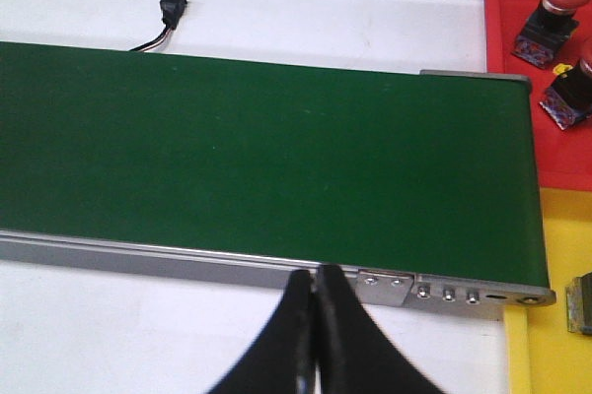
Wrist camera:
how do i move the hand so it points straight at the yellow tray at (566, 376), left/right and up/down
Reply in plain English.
Aligning the claw with the yellow tray at (566, 376) in the gripper's frame takes 0.162 metres to the right and 0.166 metres down.

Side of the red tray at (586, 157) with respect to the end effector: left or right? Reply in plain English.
Relative to the gripper, the red tray at (586, 157) is on the right.

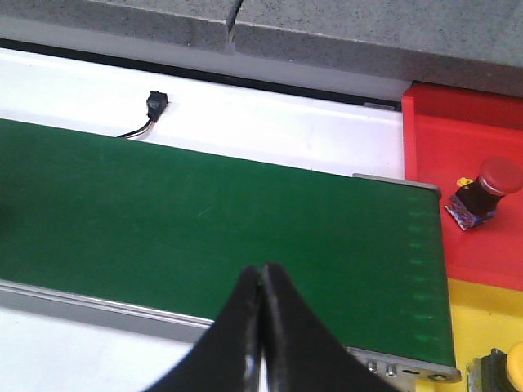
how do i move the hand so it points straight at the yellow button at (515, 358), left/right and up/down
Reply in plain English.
Aligning the claw with the yellow button at (515, 358) in the gripper's frame takes 0.168 metres to the right and 0.133 metres down.

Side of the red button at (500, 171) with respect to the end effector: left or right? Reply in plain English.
Relative to the gripper, the red button at (500, 171) is on the right.

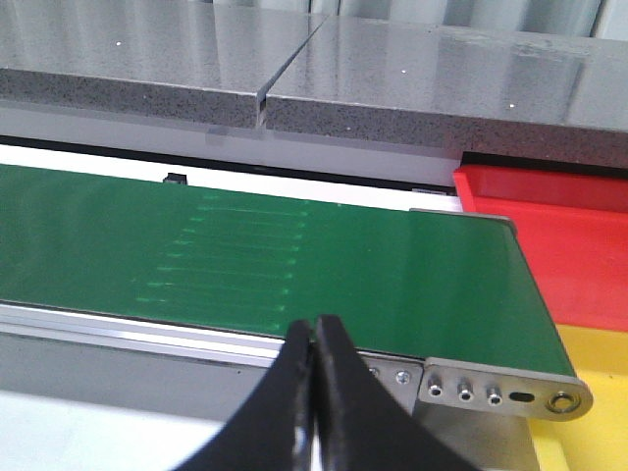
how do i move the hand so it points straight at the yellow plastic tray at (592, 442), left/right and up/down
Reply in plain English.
Aligning the claw with the yellow plastic tray in the gripper's frame takes 0.160 metres to the right and 0.147 metres down.

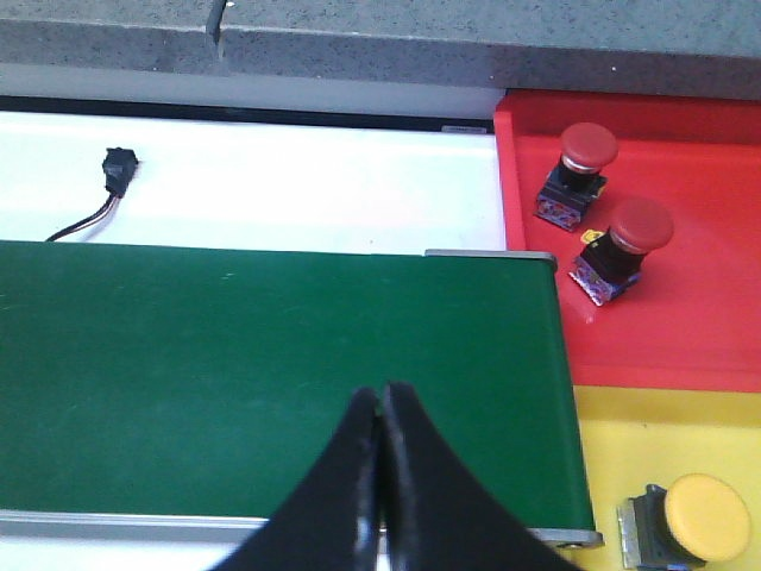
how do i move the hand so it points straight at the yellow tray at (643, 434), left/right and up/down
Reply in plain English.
Aligning the claw with the yellow tray at (643, 434) in the gripper's frame takes 0.159 metres to the right and 0.149 metres down.

